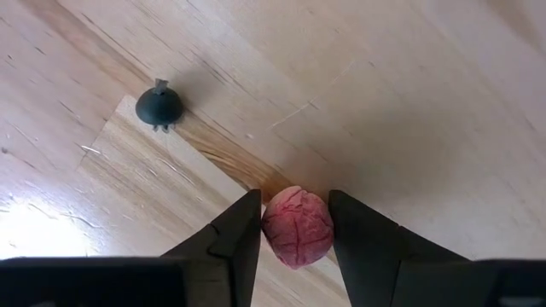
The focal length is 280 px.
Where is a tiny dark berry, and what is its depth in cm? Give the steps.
Location: (159, 105)
Edges: (145, 92), (177, 122)
Size in the image = sqrt((177 - 145)^2 + (122 - 92)^2) = 44 px
Actual size: about 1.5 cm
Depth = focal length * actual size / size in the image = 280 * 1.5 / 44 = 9.5 cm
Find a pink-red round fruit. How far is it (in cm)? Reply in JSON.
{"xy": [298, 229], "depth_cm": 9.2}
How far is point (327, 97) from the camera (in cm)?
9.9
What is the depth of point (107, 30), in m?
0.099
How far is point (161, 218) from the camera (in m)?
0.118
